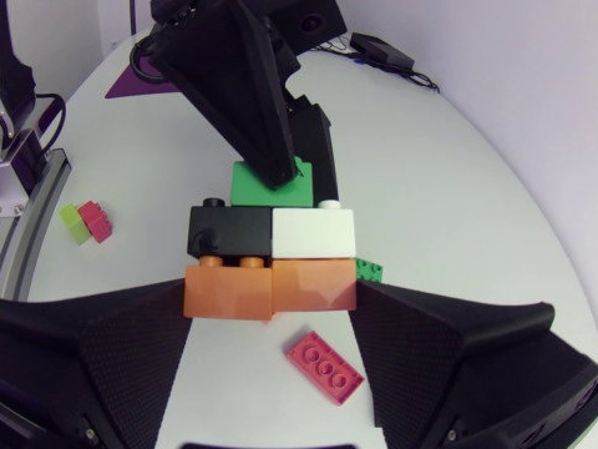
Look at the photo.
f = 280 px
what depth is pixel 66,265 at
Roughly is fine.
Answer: 0.22 metres.
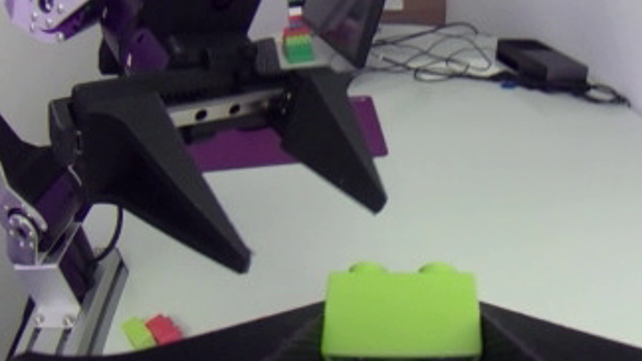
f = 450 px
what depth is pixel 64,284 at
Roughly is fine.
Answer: 0.36 metres.
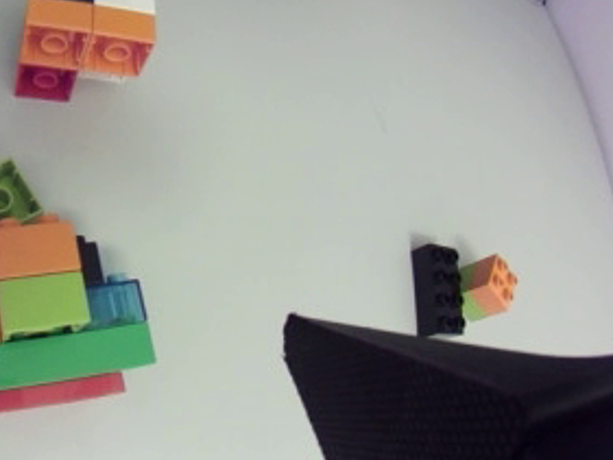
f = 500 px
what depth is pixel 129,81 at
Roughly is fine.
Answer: 0.27 metres.
